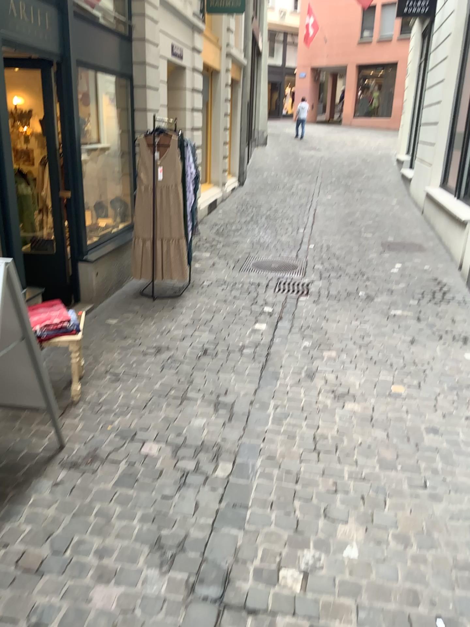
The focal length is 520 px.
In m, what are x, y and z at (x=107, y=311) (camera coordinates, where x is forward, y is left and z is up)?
(4.84, 1.17, -0.04)

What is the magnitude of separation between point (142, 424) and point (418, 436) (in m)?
1.57

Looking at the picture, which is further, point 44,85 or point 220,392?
point 44,85

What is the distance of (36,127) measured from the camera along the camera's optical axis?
418cm

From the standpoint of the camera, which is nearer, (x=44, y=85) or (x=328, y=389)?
(x=328, y=389)

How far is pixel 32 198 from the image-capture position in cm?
397

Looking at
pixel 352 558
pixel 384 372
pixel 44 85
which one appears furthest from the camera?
pixel 44 85

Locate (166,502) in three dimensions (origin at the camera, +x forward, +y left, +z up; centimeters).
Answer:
(237, 31, -89)

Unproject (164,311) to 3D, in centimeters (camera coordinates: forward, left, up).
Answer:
(476, 64, -4)

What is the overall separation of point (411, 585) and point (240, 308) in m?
3.07

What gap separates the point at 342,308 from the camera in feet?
15.8

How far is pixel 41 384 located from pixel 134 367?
4.01 feet

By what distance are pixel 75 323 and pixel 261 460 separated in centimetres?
138

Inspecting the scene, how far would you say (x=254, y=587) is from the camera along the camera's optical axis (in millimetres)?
1907

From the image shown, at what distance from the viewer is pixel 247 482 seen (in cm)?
251

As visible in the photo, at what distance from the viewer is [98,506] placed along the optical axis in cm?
231

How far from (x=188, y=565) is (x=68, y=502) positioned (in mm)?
660

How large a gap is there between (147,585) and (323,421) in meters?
1.48

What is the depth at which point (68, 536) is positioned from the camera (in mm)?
2141

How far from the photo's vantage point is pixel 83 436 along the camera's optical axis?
2.84m

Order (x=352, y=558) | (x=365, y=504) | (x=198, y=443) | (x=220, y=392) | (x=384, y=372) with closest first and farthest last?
(x=352, y=558)
(x=365, y=504)
(x=198, y=443)
(x=220, y=392)
(x=384, y=372)

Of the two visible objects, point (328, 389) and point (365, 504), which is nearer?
point (365, 504)

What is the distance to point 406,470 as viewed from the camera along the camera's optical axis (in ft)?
8.64
